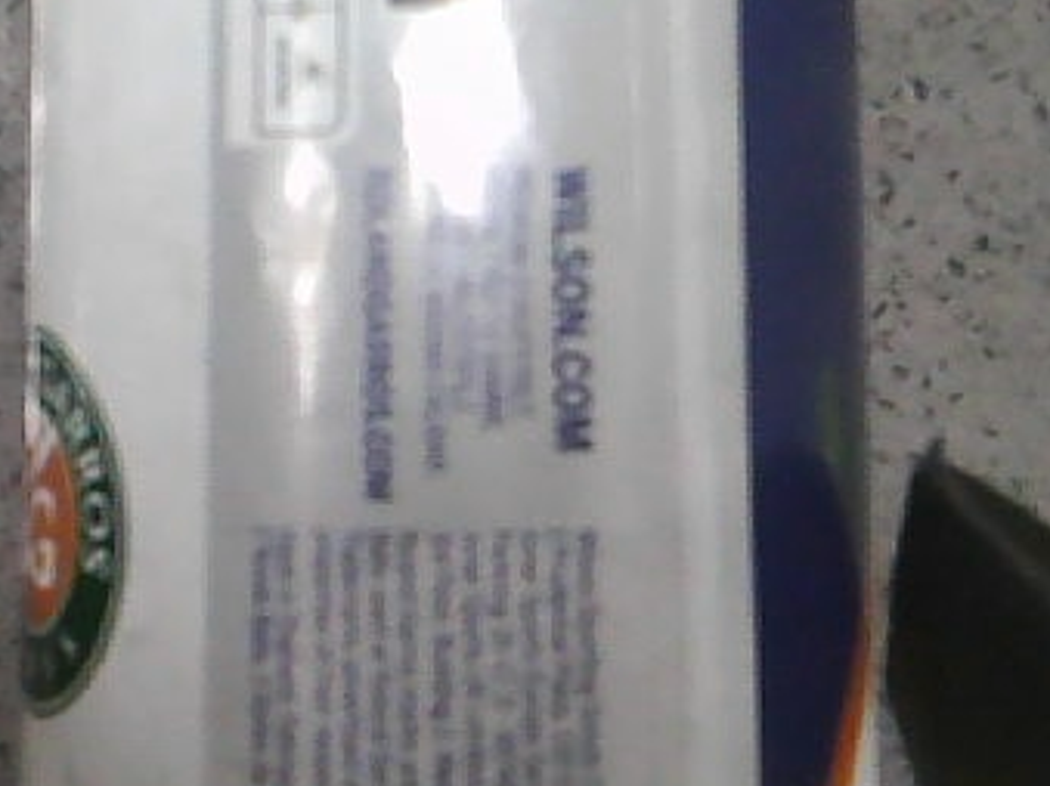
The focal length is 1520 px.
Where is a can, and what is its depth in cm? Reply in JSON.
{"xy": [447, 623], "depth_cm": 7.7}
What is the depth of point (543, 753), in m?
0.078
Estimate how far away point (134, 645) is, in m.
0.081
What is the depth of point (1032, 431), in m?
0.201
